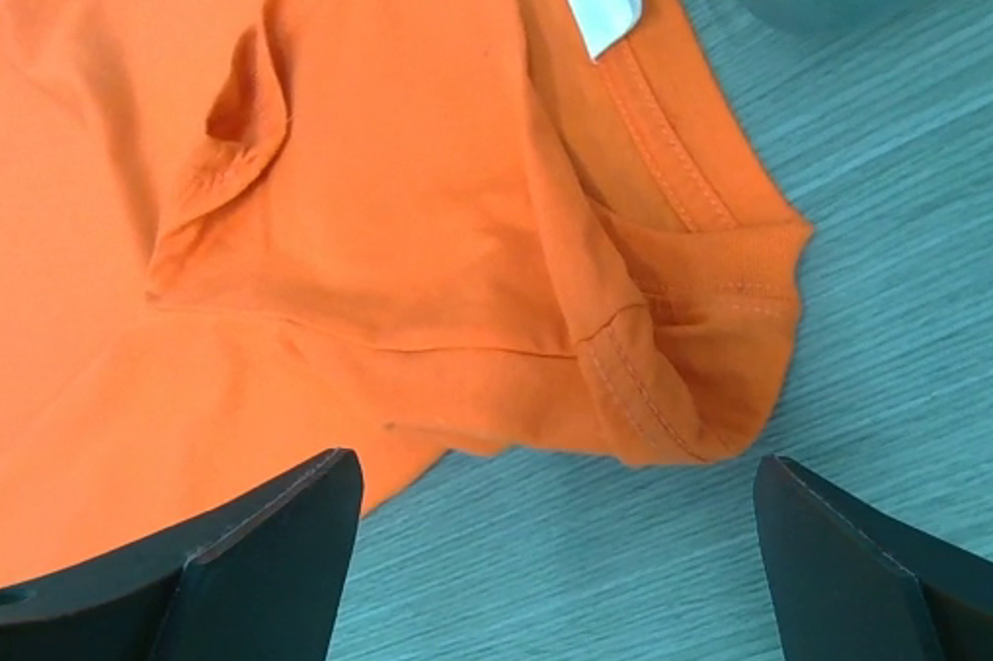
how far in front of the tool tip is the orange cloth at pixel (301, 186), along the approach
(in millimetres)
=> Around 144 millimetres.
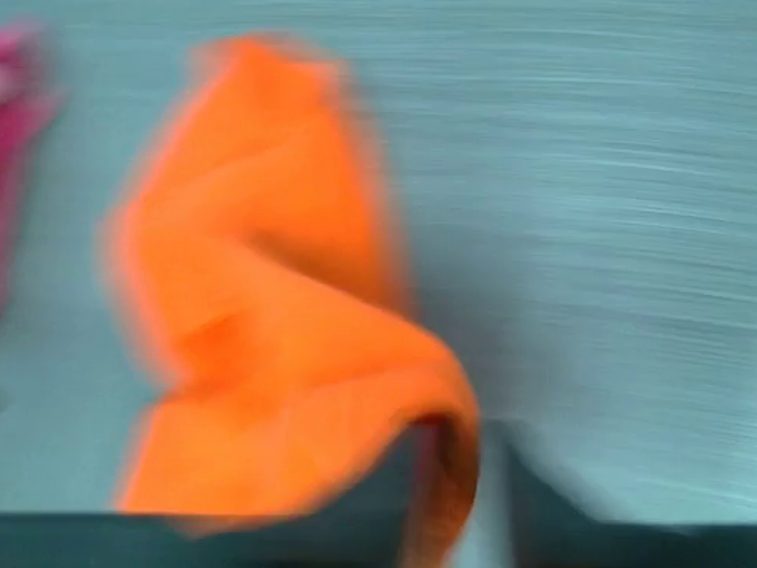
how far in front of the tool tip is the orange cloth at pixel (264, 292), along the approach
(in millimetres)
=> Around 136 millimetres.
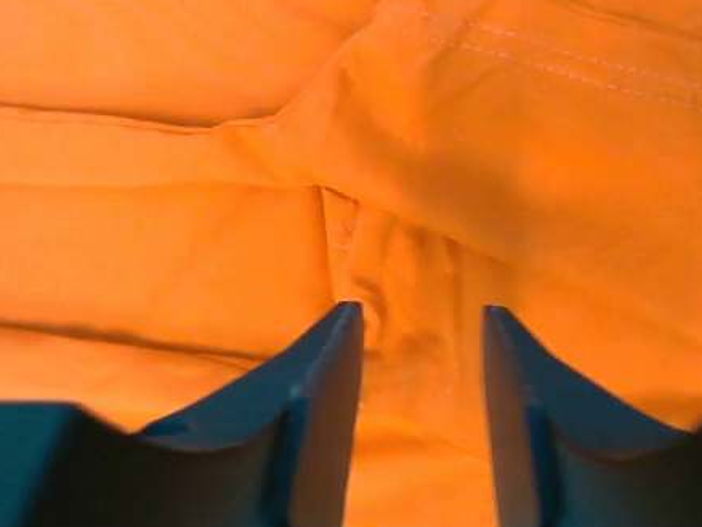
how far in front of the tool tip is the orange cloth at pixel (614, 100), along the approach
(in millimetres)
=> Around 65 millimetres.
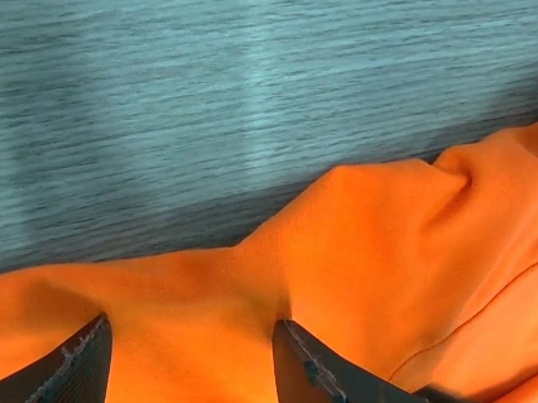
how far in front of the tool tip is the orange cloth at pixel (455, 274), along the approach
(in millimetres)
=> Around 28 millimetres.
